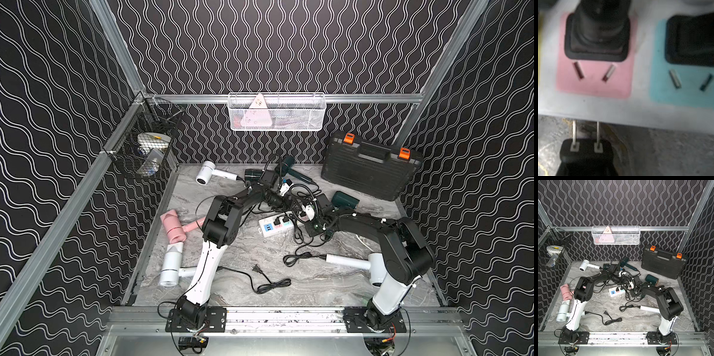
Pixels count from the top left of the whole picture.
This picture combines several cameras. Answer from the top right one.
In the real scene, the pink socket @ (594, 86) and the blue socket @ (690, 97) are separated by 1.8 in, point to point.
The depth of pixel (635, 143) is 4.4 in.
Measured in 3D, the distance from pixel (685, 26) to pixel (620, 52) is 1.1 in.
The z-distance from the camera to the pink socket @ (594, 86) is 3.0 in.
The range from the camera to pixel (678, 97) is 3.4 in.
